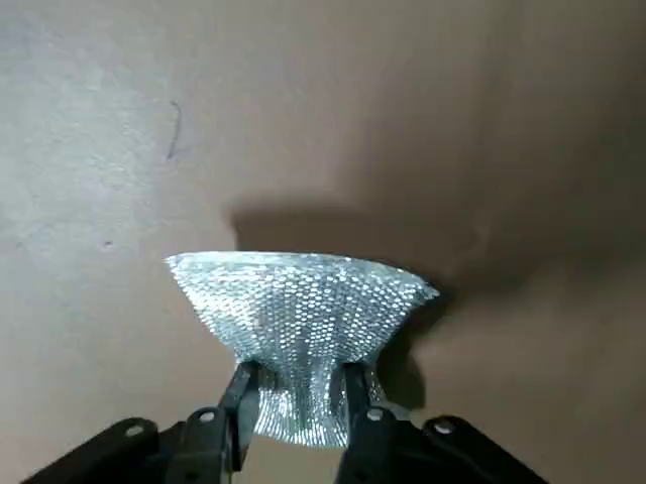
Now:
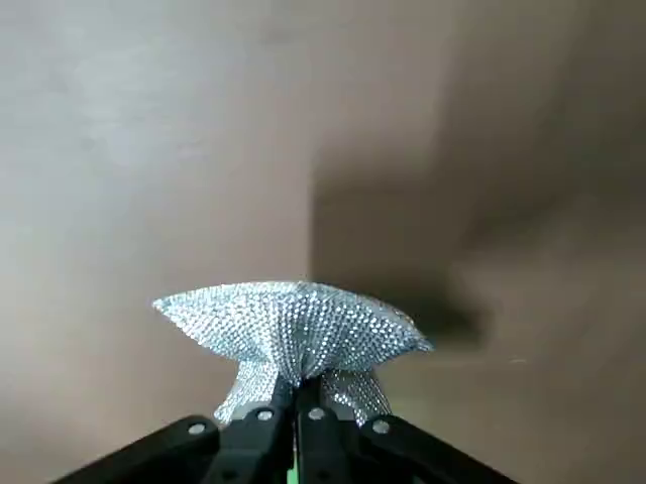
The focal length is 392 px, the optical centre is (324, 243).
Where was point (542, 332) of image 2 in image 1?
[467, 405]
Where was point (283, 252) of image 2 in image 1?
[203, 337]
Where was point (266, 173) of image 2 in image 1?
hidden
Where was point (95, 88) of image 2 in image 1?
[10, 194]
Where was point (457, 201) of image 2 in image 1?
hidden
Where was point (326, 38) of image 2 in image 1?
[210, 151]
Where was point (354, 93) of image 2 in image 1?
[242, 195]
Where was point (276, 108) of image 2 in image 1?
[175, 209]
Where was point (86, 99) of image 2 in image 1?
[2, 204]
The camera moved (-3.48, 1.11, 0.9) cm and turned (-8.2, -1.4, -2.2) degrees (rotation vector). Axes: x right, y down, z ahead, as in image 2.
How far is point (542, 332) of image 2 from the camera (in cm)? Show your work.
In image 1: (467, 405)
Lens distortion: small
Without the rotation = (467, 405) rotated by (8.2, 1.4, 2.2) degrees = (466, 349)
Disparity in x = 466 - 542 = -76 px
Pixels from centre = 466 - 324 = 142 px
Depth = (focal length * move right - pixels from centre * move ahead) / disparity = (392 * (-3.48) - 142 * 0.9) / (-76) = (-1364.16 - 127.8) / (-76) = -1491.96 / (-76) = 19.6 cm
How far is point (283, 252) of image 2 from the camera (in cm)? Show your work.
In image 1: (203, 337)
Lens distortion: small
Without the rotation = (203, 337) rotated by (8.2, 1.4, 2.2) degrees = (214, 274)
Disparity in x = 214 - 283 = -69 px
Pixels from centre = 214 - 324 = -110 px
Depth = (focal length * move right - pixels from centre * move ahead) / disparity = (392 * (-3.48) - (-110) * 0.9) / (-69) = (-1364.16 - (-99)) / (-69) = -1265.16 / (-69) = 18.3 cm
